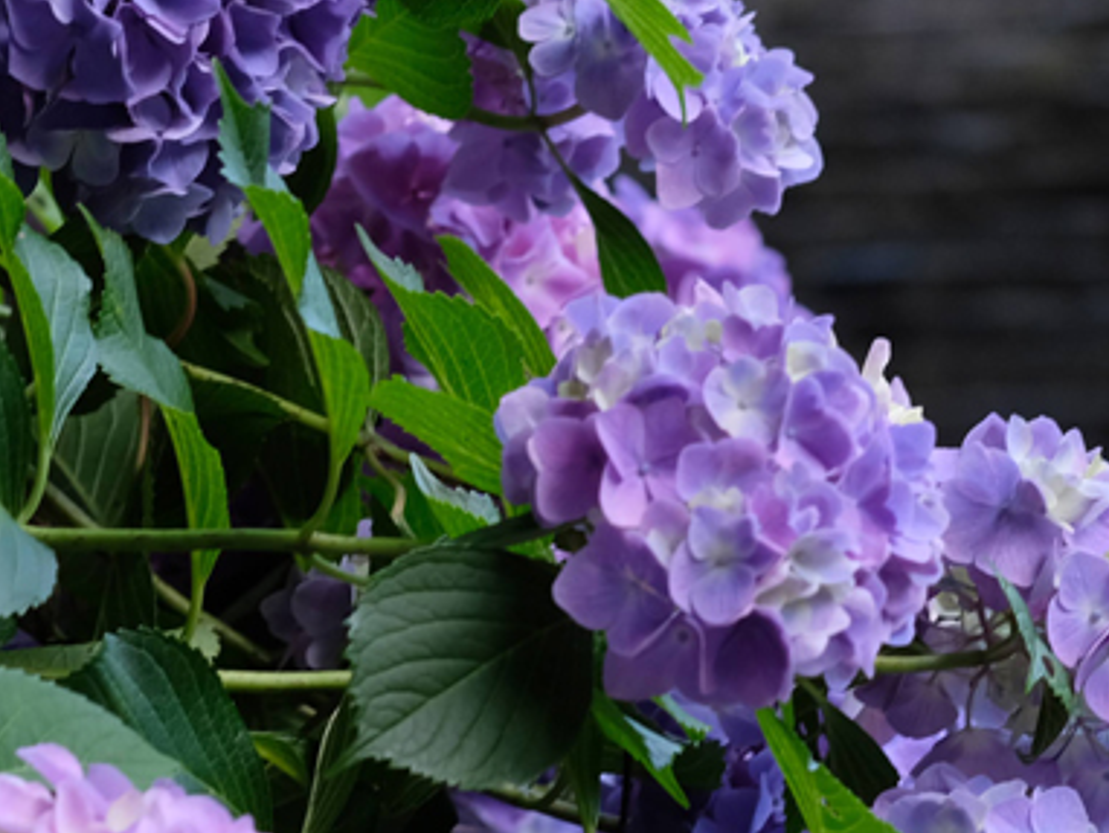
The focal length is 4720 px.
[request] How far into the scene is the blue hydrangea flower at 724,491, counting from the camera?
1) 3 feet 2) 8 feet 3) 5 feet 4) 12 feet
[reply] 3)
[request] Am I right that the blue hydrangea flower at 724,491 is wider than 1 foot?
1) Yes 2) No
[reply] 2)
